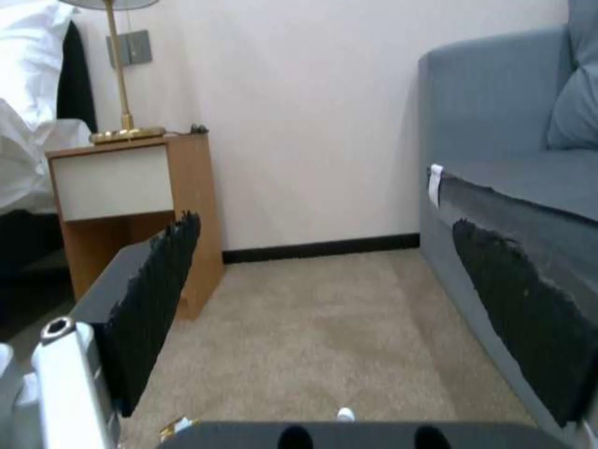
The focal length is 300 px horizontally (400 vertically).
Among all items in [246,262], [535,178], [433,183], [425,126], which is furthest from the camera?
[246,262]

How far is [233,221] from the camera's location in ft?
4.32

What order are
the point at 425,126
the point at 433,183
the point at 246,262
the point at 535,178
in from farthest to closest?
the point at 246,262 → the point at 425,126 → the point at 433,183 → the point at 535,178

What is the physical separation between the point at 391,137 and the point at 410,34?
292mm

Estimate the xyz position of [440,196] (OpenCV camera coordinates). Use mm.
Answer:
(411, -64, 874)

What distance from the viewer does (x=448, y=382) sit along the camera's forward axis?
653 millimetres

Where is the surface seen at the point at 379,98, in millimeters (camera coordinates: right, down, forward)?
(318, -376, 1191)

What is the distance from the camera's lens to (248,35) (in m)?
1.20

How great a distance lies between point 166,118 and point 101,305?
1349 mm

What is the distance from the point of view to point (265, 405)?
0.65 m

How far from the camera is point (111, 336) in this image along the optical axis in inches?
2.70

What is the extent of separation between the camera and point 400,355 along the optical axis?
2.441 ft

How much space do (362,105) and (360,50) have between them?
0.513 feet

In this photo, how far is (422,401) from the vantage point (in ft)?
2.03

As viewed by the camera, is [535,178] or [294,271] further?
[294,271]

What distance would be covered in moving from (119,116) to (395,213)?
120.7 centimetres

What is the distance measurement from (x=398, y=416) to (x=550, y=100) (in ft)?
3.03

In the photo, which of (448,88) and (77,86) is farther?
(77,86)

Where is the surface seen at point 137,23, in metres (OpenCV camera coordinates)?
(-0.653, -0.615, 1.216)

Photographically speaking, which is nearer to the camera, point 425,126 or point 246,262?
point 425,126

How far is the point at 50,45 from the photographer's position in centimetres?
111.8

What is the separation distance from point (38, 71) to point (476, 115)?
1521 mm

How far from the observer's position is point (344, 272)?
116.3 cm
